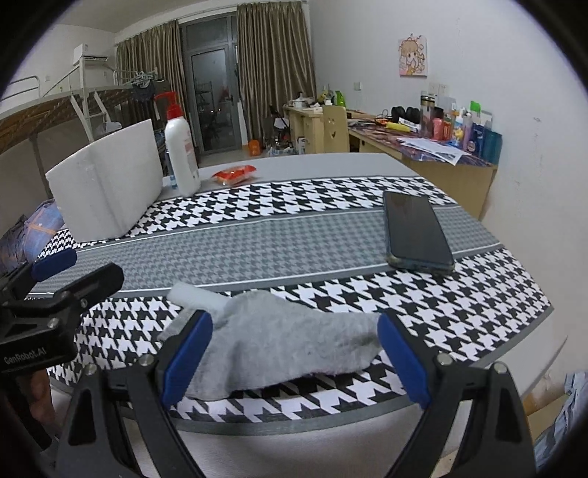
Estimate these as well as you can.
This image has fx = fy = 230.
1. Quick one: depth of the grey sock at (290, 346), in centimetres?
The grey sock at (290, 346) sits about 13.0 cm away.
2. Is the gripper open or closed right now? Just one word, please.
Open
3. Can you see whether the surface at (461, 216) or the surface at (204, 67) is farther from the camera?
the surface at (204, 67)
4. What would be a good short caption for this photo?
A robot gripper reaches for a crumpled grey cloth on a houndstooth-patterned table.
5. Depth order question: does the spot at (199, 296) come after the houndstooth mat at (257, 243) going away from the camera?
No.
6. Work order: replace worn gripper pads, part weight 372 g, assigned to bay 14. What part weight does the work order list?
372 g
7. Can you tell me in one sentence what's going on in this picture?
A gripper with blue-lined fingers reaches toward a crumpled grey cloth on a patterned table that also holds a dark phone-like slab, a white bottle with a red top, a red packet and a white bin-like container, with a cluttered desk and curtains behind.
